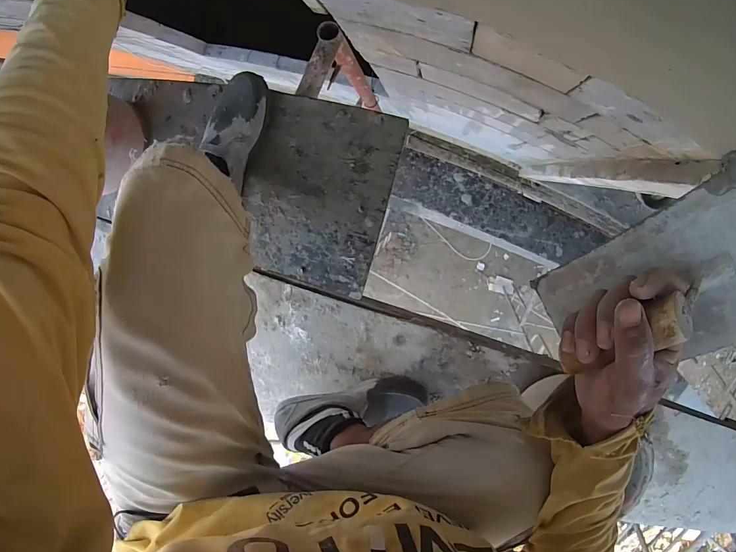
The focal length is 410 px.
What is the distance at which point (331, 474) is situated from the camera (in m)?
0.421

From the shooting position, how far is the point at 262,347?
0.717m

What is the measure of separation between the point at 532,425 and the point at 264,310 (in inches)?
20.38

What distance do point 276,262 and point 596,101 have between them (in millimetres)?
683

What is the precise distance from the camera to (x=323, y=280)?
2.214 ft

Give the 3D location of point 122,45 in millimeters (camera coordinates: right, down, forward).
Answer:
(-1247, -1250, 1585)

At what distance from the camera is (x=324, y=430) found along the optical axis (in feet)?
1.830

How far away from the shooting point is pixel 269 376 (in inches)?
28.66

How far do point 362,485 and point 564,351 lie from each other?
246mm

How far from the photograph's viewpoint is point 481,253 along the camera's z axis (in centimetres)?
523.6

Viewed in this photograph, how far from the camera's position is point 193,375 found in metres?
0.242

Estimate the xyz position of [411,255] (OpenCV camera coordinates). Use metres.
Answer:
(0.598, -0.278, 5.501)

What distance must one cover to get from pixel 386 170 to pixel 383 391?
0.369 meters

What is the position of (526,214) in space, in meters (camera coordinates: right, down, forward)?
(0.941, -0.364, 2.235)

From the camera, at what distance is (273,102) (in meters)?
0.614

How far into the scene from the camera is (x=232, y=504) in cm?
30.7

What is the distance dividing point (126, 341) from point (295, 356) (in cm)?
50.5
